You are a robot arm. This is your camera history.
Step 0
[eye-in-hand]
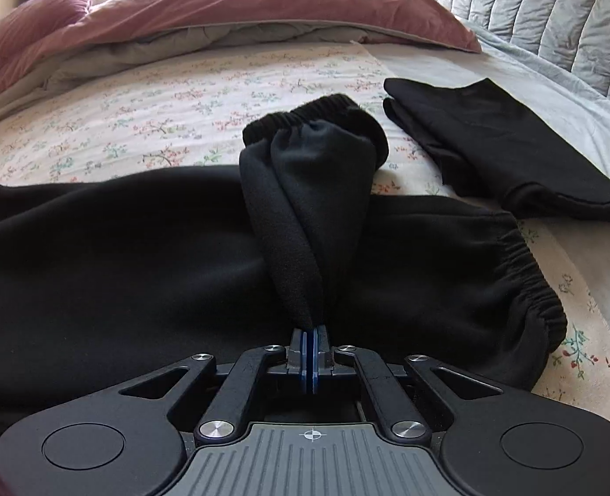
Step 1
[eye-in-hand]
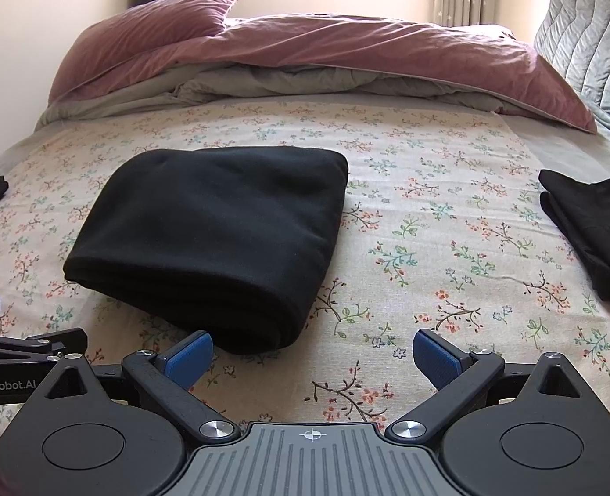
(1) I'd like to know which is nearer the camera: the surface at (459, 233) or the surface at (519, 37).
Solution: The closer one is the surface at (459, 233).
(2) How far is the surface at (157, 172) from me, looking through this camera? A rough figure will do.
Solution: Somewhere near 25 cm.
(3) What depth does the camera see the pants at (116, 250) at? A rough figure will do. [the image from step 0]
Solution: Maybe 19 cm.
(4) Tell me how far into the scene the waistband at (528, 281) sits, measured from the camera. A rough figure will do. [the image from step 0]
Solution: I'd say 15 cm.
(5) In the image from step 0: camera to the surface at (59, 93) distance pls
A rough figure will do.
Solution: It's roughly 59 cm from the lens.
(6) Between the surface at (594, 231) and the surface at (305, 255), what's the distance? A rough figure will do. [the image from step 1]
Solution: I get 34 cm.
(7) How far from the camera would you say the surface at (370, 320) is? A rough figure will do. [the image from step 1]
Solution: Roughly 24 cm.
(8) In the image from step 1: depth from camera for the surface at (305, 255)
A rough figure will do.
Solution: That's 23 cm.
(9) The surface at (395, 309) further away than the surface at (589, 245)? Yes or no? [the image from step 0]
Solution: No.
